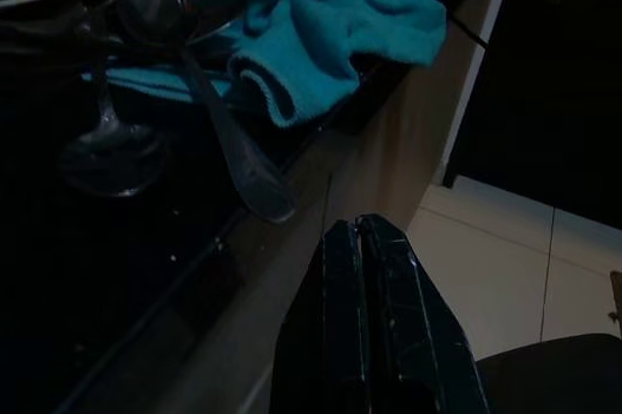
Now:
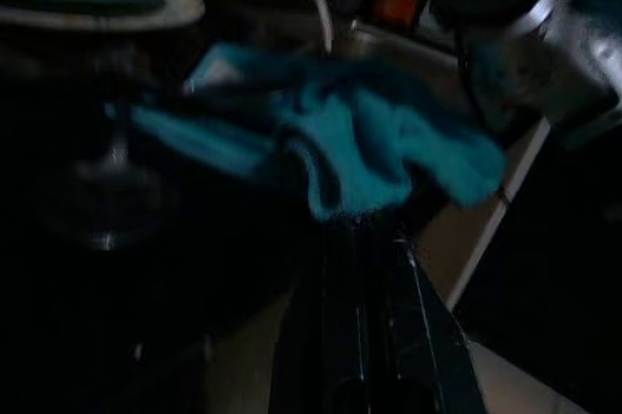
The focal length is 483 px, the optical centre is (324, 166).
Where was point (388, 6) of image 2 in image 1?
out of view
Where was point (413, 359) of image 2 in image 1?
on the gripper
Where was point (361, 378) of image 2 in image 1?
on the gripper
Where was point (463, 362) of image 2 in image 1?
on the gripper
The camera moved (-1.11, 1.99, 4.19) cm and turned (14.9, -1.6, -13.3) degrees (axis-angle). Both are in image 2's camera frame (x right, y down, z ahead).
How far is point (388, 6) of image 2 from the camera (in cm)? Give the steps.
Same point in image 1: out of view, so can't triangulate
Estimated depth ≈ 98.7 cm
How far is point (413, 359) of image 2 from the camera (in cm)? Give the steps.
Same point in image 1: it moves with the camera, so can't triangulate
Estimated depth ≈ 6.7 cm
